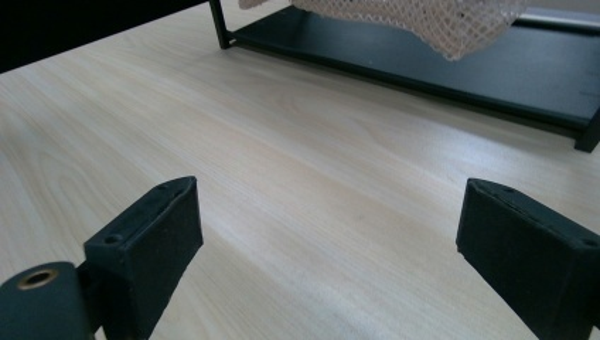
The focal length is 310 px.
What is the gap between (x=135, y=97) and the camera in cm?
33.1

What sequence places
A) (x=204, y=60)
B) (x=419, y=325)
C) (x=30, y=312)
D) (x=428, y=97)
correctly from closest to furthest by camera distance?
(x=30, y=312)
(x=419, y=325)
(x=428, y=97)
(x=204, y=60)

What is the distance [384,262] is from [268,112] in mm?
175

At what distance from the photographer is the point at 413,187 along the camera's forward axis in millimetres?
211

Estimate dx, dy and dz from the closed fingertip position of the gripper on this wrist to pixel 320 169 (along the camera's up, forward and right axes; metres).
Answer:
(0.007, 0.119, 0.007)

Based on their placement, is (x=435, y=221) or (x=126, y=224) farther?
(x=435, y=221)

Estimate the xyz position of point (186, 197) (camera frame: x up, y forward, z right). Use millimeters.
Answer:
(-8, 84, -31)

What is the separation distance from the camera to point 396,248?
0.590 ft

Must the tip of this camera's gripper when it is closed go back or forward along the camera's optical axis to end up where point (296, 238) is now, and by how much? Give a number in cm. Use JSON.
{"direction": "forward", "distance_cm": 7.7}

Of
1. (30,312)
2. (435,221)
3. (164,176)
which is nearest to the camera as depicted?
(30,312)

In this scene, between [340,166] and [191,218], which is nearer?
[191,218]

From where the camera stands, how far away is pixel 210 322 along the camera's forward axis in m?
0.158

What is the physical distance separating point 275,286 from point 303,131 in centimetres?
13.8

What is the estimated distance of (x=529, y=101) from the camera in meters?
0.246

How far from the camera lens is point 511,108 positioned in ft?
0.806

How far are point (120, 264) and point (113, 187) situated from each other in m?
0.205

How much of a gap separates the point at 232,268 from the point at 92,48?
439 millimetres

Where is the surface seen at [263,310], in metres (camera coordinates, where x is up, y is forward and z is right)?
(-0.074, 0.160, -0.019)

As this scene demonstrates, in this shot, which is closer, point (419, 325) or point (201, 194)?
point (419, 325)

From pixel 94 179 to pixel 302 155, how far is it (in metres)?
0.167

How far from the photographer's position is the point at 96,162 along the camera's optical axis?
257mm

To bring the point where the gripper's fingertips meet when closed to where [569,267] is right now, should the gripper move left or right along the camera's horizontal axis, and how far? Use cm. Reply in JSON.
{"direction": "right", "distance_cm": 4.5}

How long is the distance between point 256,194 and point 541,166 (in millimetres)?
202

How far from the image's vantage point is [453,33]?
194mm

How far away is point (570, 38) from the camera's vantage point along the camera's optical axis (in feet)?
1.048

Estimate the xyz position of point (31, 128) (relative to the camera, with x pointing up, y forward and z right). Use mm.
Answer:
(41, 303, -266)

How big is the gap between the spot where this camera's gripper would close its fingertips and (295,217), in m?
0.093
